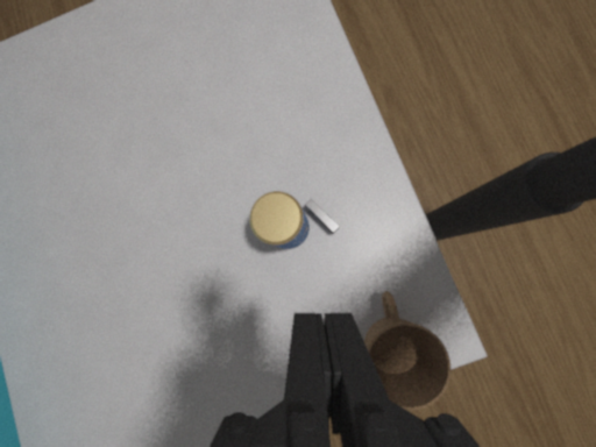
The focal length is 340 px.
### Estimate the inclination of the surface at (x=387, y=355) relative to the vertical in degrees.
90

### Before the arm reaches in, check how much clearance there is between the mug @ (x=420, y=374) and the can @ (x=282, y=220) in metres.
0.130

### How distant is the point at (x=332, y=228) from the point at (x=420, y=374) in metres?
0.226

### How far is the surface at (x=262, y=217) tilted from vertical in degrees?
90

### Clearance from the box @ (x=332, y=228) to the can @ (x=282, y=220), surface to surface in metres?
0.008

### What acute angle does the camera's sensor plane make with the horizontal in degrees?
9

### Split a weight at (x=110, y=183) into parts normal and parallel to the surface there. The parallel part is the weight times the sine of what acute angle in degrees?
0

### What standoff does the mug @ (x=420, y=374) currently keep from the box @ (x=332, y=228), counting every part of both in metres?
0.106

